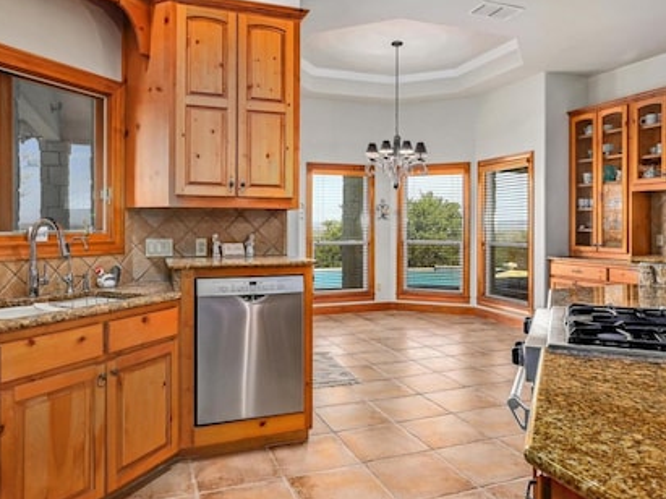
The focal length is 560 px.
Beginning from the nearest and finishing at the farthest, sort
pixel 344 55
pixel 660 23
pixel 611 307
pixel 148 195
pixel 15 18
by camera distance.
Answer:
pixel 611 307 → pixel 15 18 → pixel 148 195 → pixel 660 23 → pixel 344 55

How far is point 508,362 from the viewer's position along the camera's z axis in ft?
16.7

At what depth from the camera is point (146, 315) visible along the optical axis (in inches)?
105

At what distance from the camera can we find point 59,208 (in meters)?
3.05

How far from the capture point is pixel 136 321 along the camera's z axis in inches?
102

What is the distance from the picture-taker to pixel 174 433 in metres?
2.89

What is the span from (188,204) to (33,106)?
0.95m

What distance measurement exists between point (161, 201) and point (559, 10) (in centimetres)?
342

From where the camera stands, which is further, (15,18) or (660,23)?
(660,23)

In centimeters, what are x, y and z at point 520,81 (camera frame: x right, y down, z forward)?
(220, -197, 644)

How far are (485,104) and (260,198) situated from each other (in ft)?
15.4

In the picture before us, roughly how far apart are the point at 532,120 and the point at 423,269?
2448 millimetres

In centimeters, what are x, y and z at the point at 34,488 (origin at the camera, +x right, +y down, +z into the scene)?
(-114, 91, 216)

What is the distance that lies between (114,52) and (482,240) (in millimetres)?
5249

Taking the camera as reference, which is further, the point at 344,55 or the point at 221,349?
the point at 344,55

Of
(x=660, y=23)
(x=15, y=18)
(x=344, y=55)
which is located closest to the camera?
(x=15, y=18)

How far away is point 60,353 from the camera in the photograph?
2224mm

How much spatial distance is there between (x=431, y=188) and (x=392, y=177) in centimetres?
62

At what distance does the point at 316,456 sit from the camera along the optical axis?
3110mm

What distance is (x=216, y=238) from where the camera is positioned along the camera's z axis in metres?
3.50

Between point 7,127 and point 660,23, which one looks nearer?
point 7,127

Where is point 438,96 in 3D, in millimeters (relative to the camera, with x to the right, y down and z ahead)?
(1366, -1992, 7140)

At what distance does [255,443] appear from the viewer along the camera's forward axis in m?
3.16
